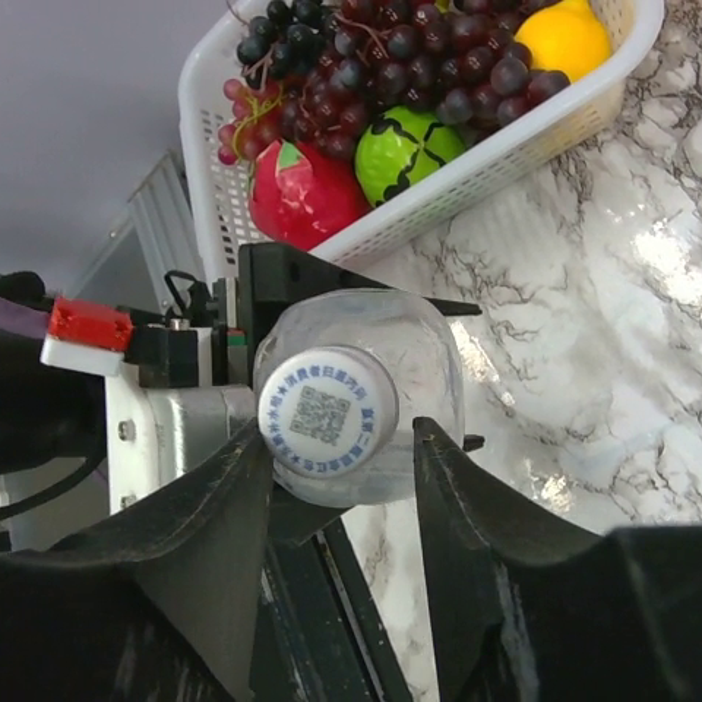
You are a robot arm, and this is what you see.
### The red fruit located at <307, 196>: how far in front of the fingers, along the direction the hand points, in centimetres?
That'd be 28.1 cm.

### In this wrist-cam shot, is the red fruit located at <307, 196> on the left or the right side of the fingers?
Left, that's it.

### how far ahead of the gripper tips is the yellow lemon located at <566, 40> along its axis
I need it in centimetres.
That'd be 27.7 cm.

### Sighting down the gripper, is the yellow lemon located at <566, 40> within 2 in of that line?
Nope

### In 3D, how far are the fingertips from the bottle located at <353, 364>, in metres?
roughly 0.027 m

